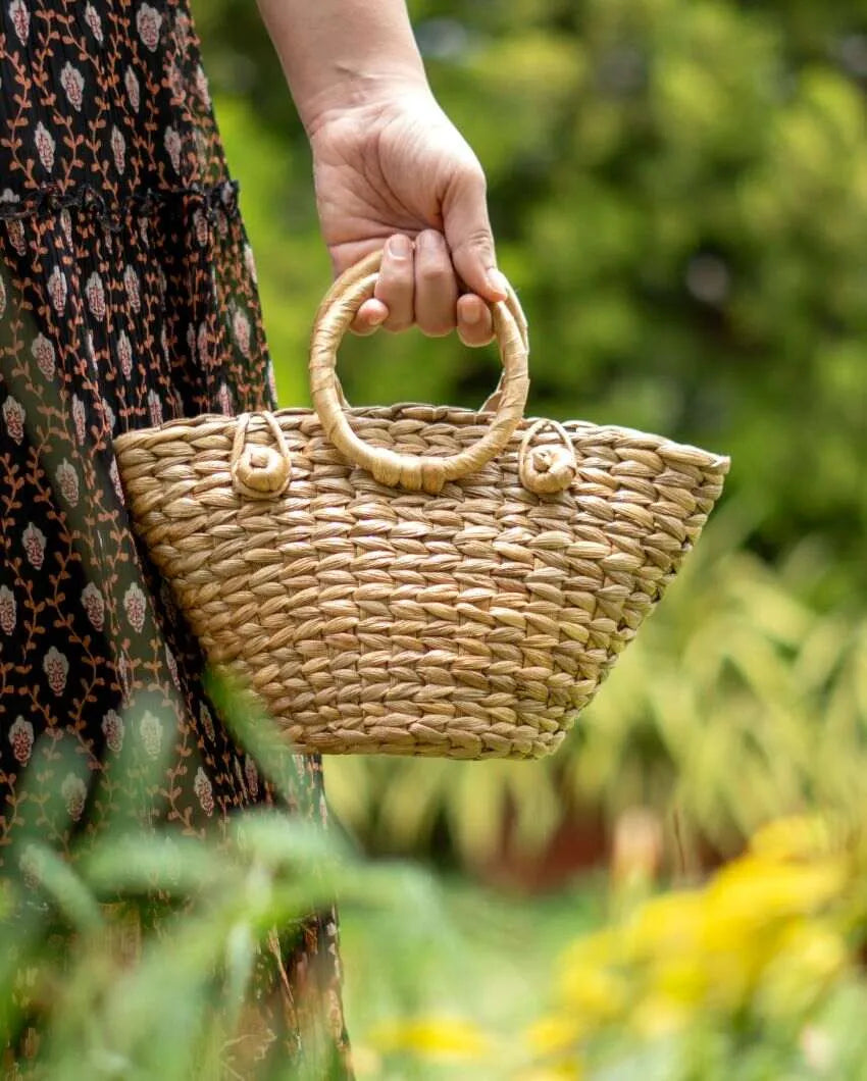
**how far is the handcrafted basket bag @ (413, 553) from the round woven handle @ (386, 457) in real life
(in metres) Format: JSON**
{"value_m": 0.05}

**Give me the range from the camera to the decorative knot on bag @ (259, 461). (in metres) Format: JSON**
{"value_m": 1.23}

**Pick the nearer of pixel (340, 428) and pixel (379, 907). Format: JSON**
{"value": "pixel (379, 907)"}

